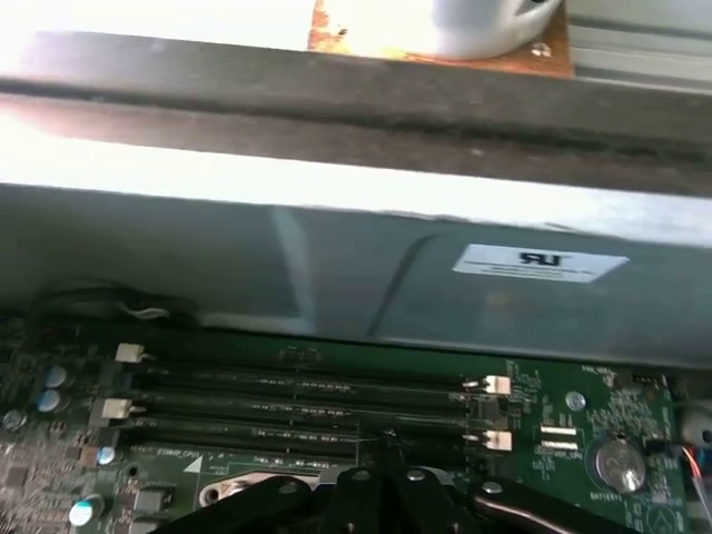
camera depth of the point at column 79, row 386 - 18 cm
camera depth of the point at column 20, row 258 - 13 cm
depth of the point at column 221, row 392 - 18 cm
